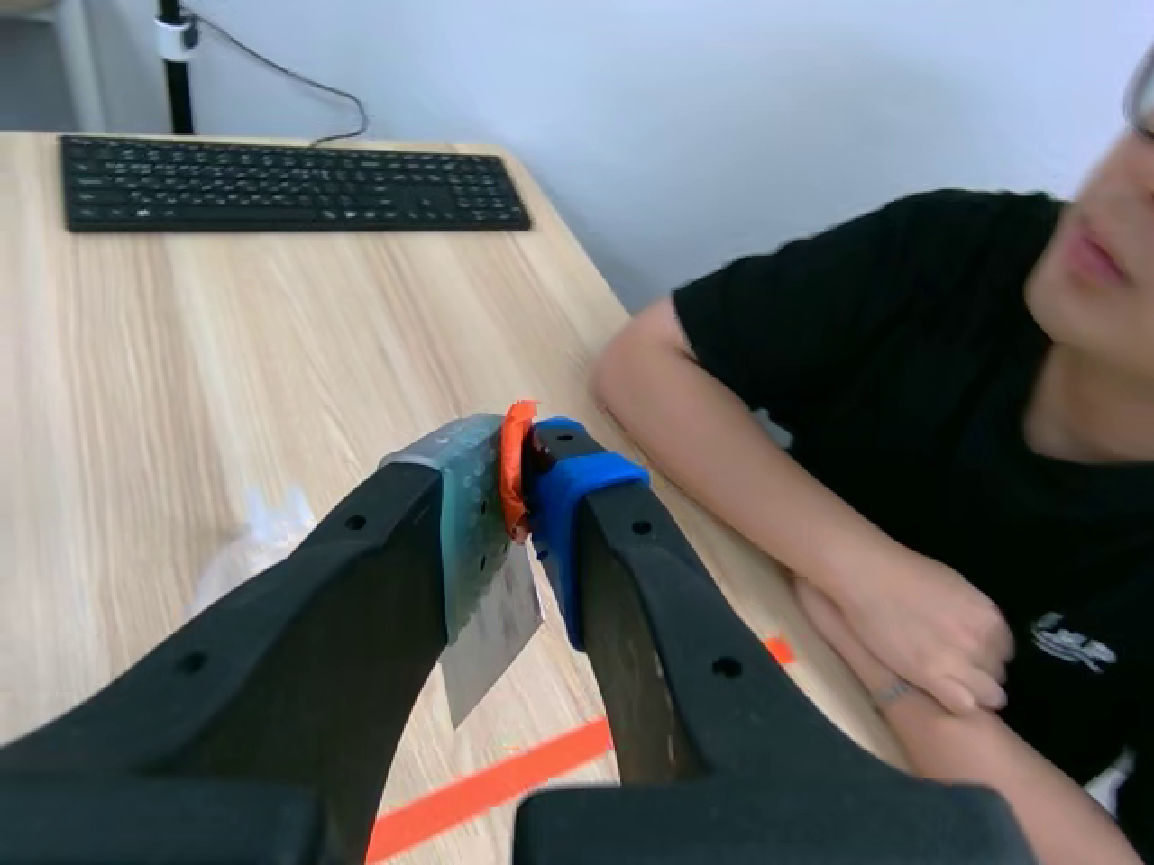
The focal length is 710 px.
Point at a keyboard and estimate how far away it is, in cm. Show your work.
Location: (287, 179)
Edges: (64, 184), (512, 184)
Apparent size = 512 - 64 = 448 px
True size ~ 40.2 cm
Depth = focal length * true size / apparent size = 710 * 40.2 / 448 = 63.7 cm
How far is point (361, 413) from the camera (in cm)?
53.3
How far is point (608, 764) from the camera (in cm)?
42.3
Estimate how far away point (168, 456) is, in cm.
46.2
